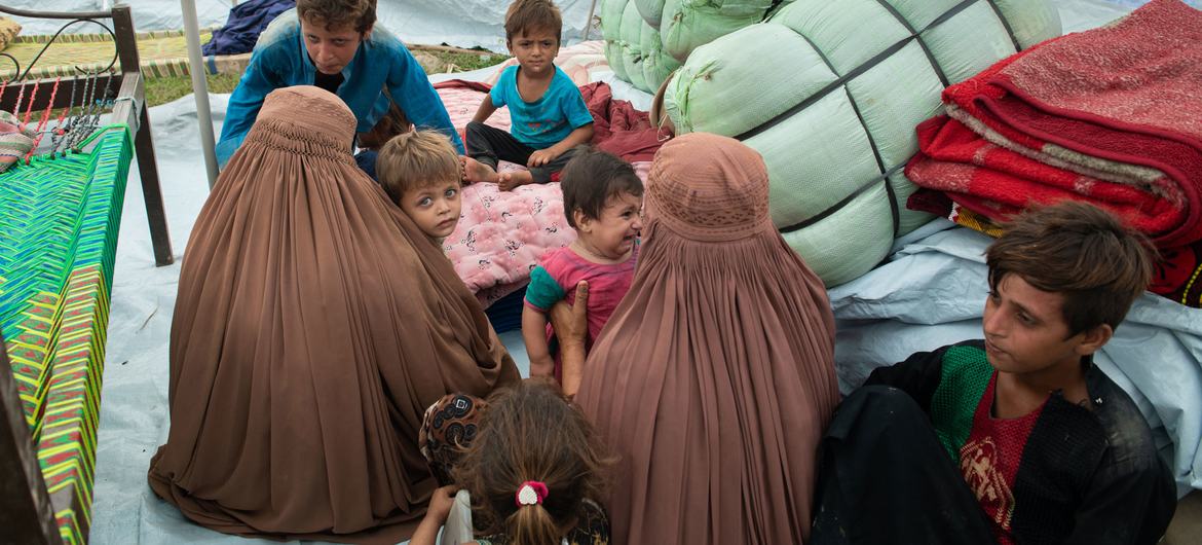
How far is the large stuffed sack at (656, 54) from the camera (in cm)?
411.7
